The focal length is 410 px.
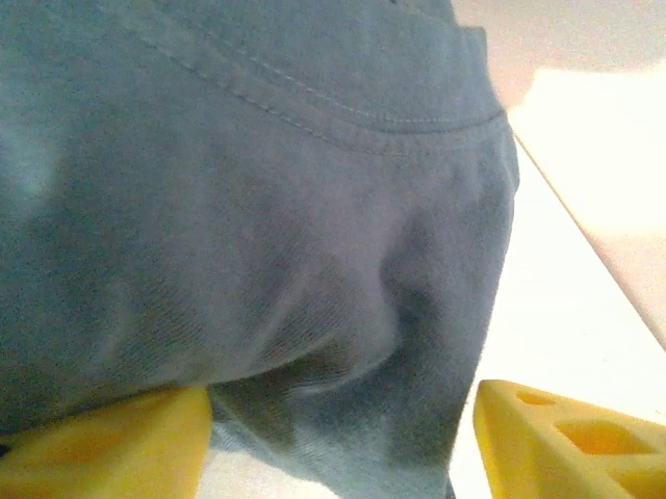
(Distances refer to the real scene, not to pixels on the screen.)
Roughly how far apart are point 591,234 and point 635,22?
152mm

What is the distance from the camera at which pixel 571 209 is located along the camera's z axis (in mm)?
260

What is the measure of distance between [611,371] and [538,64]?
219 mm

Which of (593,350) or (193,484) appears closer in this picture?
(193,484)

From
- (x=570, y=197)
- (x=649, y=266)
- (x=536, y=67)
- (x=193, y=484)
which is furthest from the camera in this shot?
(x=649, y=266)

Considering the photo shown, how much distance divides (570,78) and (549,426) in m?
0.179

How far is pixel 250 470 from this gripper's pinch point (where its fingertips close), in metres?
0.033

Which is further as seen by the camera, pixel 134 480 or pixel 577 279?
pixel 577 279

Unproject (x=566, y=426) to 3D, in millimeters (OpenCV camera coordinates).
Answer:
(40, 31, 70)

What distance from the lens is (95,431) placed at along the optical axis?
71 mm

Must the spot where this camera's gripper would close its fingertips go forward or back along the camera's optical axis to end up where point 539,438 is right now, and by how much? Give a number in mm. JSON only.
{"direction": "back", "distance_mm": 28}

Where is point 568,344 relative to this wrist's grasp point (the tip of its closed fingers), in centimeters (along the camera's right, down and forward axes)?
(13.8, 2.2, 14.7)

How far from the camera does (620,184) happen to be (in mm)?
235

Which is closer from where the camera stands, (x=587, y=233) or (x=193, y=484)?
(x=193, y=484)

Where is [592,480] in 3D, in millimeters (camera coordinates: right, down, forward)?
(35, 31, 54)

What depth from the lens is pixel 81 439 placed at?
7.1cm

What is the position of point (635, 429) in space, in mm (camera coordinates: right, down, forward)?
(50, 30, 67)

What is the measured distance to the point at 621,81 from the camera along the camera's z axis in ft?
0.601

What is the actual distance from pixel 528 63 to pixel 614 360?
8.80 inches

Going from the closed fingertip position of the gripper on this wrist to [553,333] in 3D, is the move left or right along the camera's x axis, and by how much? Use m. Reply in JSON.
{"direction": "right", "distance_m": 0.121}

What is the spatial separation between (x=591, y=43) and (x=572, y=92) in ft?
0.085

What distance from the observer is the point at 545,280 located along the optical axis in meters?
0.228

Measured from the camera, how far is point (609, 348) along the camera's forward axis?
0.933ft

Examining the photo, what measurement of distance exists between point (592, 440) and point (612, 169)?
20.7cm

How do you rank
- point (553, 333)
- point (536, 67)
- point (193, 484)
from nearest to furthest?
point (193, 484), point (536, 67), point (553, 333)

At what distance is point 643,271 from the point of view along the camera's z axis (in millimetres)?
301

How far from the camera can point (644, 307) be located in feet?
1.110
